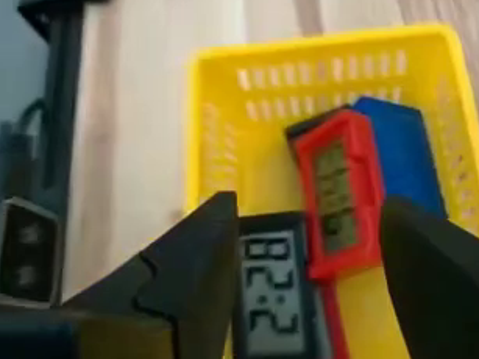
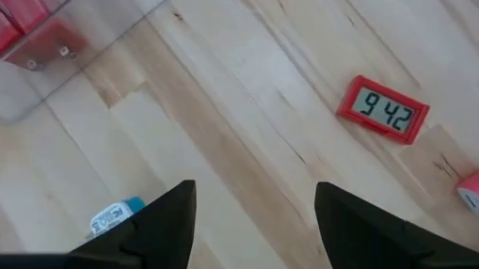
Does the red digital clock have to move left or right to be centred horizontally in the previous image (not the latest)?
left
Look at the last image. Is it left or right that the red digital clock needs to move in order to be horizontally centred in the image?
left
